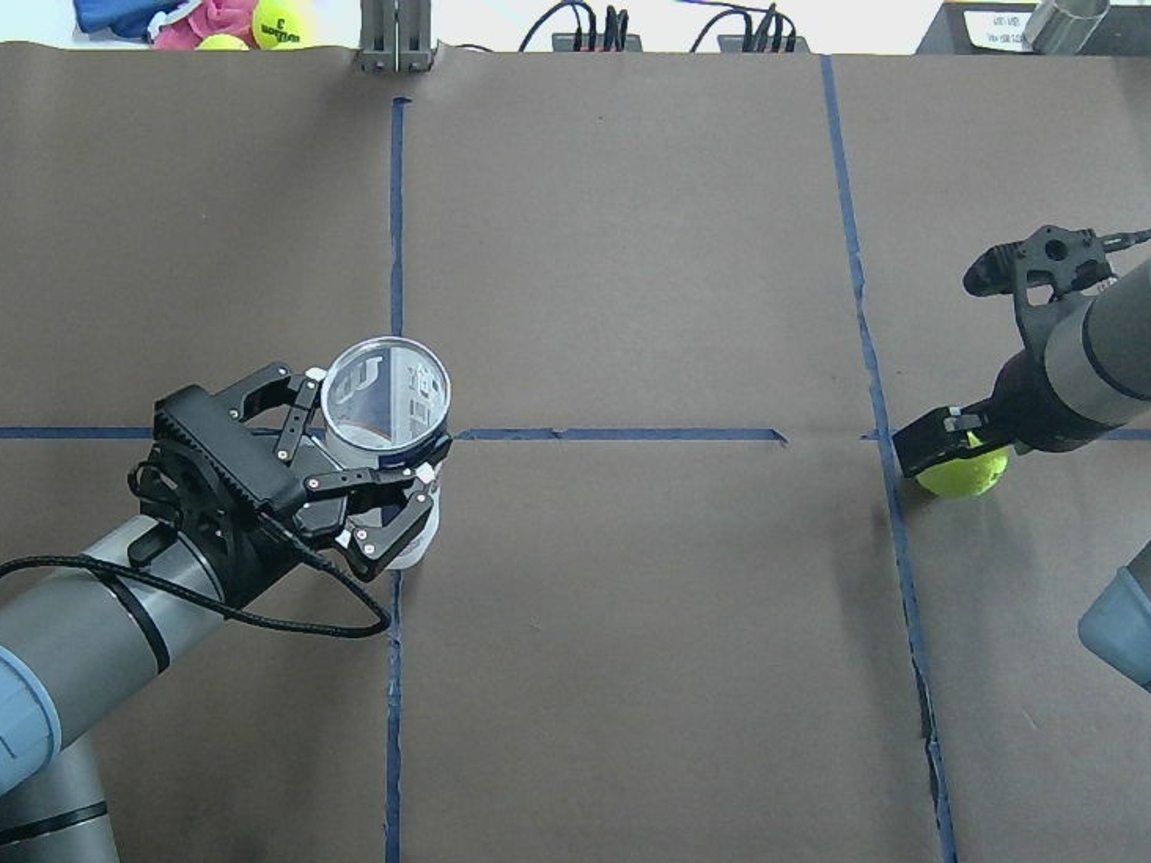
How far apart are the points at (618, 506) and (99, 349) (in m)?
0.45
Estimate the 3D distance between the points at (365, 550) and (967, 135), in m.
0.77
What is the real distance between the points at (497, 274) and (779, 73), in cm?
35.1
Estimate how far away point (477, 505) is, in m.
0.88
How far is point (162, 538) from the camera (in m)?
0.56
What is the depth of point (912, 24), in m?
1.19
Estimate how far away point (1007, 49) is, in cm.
104.9
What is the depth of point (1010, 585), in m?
0.85
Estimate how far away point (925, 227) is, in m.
0.97
